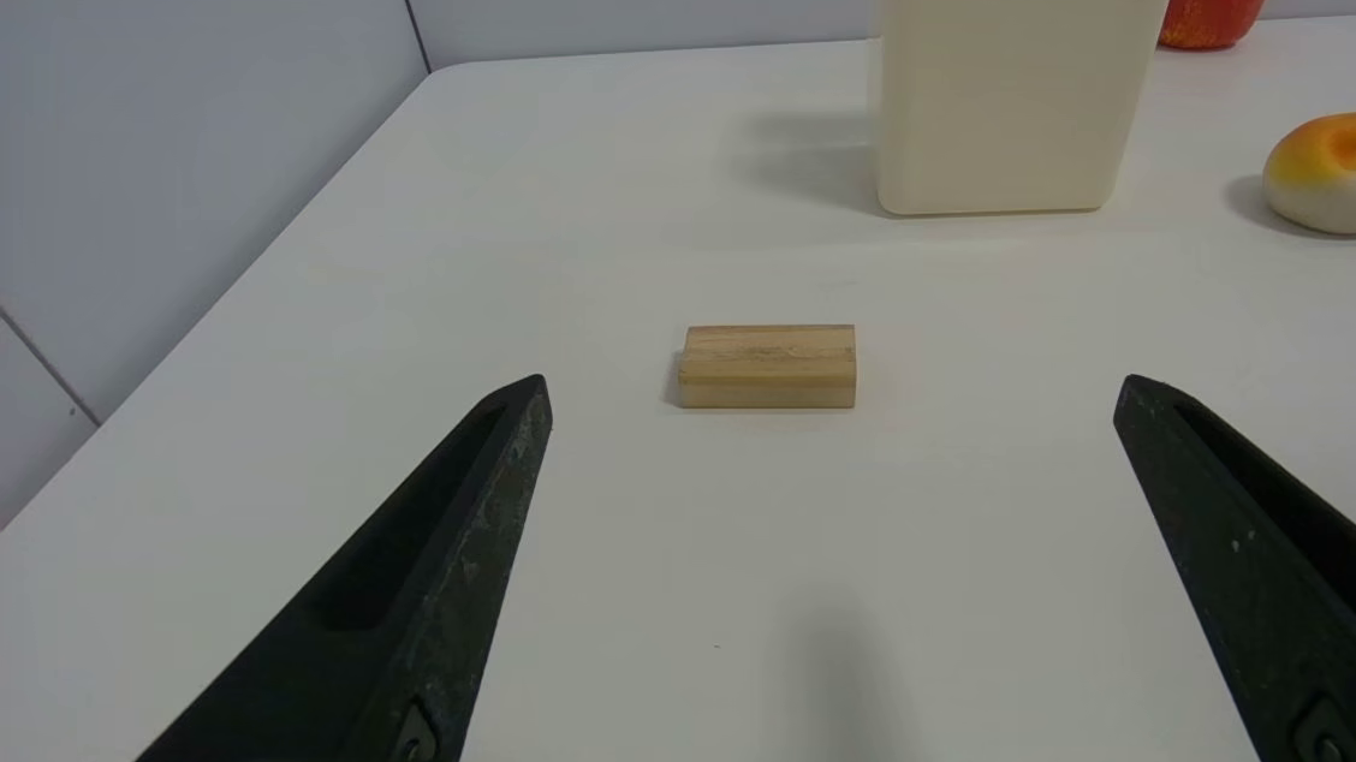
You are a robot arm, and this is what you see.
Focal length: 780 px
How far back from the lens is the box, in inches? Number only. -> 12.8
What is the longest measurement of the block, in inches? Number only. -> 2.5
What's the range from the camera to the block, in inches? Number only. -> 10.7
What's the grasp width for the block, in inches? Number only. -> 1.2
